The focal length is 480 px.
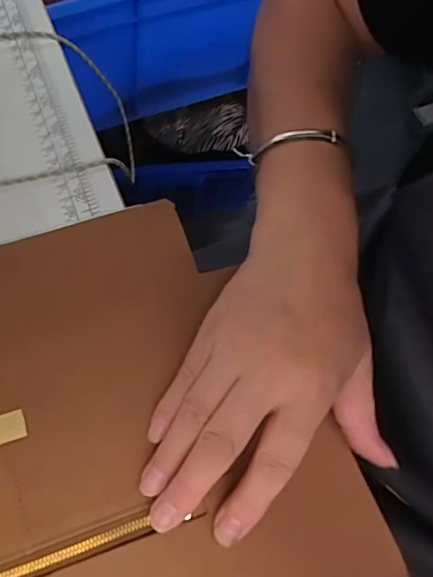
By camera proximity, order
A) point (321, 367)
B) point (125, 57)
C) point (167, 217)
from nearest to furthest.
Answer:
1. point (321, 367)
2. point (167, 217)
3. point (125, 57)

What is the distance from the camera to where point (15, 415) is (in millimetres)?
250

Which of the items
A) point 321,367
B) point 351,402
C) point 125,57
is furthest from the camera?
point 125,57

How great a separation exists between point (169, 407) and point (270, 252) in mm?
99

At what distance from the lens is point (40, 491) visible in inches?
9.57

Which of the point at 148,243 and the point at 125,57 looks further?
the point at 125,57

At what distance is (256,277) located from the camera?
263 millimetres

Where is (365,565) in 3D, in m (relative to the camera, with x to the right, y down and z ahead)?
(0.074, 0.140, 0.263)

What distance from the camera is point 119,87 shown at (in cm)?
56.0

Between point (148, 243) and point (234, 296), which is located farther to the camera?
point (148, 243)

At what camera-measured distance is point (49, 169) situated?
0.990 feet

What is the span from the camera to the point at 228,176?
0.803 meters

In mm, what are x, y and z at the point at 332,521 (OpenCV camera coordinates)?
(59, 123, 271)

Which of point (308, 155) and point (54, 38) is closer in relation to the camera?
point (308, 155)

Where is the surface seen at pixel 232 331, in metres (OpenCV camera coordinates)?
(0.007, 0.021, 0.248)

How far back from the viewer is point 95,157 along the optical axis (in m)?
0.309

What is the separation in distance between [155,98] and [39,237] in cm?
38.5

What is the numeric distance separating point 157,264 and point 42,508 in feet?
0.483

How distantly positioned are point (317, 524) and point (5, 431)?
172mm

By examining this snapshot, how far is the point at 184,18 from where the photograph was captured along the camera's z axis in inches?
19.75

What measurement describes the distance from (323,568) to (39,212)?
0.827ft

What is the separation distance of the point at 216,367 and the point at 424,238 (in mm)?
140

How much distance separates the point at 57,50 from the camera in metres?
0.326
